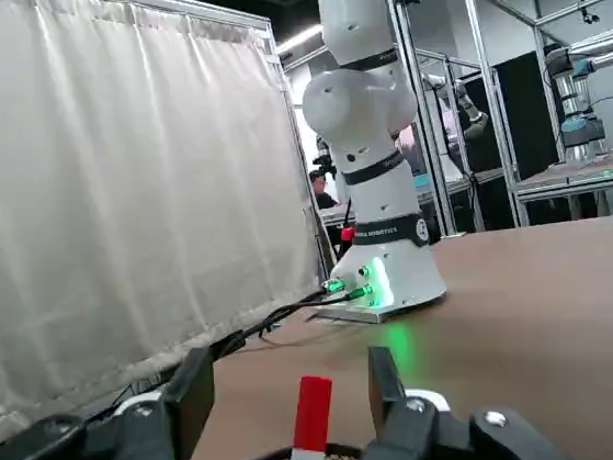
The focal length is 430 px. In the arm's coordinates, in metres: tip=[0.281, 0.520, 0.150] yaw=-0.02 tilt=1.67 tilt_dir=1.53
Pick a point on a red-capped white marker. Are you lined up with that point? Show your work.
Red-capped white marker: pixel (313, 428)
Spot straight below the gripper: below the image
Error right in the image ≈ -0.001 m
Error up in the image ≈ 0.019 m
Image right, in the arm's axes = (cos(yaw), sin(yaw)) = (cos(-0.02), sin(-0.02)) = (1.000, -0.020)
Image up, in the arm's axes = (-sin(yaw), cos(yaw)) = (0.020, 1.000)
Move = error right × image right + error up × image up = -0.001 × (1.000, -0.020) + 0.019 × (0.020, 1.000) = (-0.001, 0.019) m
Goal = tip + move = (0.281, 0.520) + (-0.001, 0.019) = (0.280, 0.539) m
Length of the move = √((-0.001)² + 0.019²) = 0.019 m
Lined up (within 0.02 m)? 0.019 < 0.02, so yes
